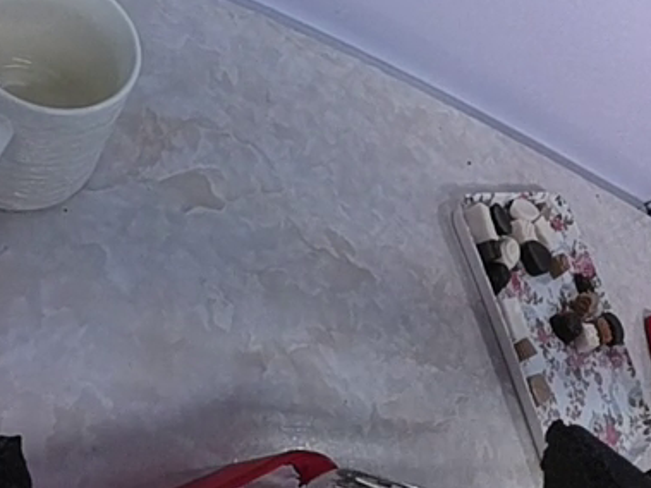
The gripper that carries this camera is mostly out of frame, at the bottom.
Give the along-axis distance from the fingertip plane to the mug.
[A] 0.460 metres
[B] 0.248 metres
[B]
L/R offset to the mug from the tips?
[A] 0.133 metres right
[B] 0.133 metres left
[B]
